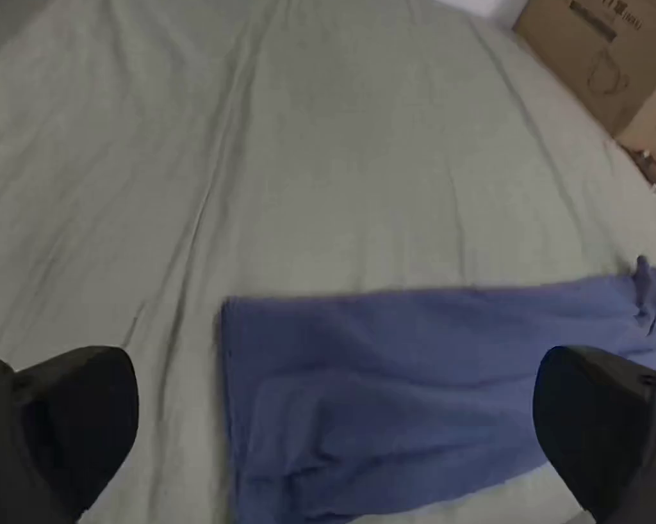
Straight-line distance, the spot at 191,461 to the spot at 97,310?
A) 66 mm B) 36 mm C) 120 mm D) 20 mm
C
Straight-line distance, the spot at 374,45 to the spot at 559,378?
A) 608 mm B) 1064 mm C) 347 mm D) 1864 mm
A
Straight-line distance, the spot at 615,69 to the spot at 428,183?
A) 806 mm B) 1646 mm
A
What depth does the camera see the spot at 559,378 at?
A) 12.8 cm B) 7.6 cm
B
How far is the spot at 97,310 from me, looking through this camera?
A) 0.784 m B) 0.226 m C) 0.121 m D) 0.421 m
B
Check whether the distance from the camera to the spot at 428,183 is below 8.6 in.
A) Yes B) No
B
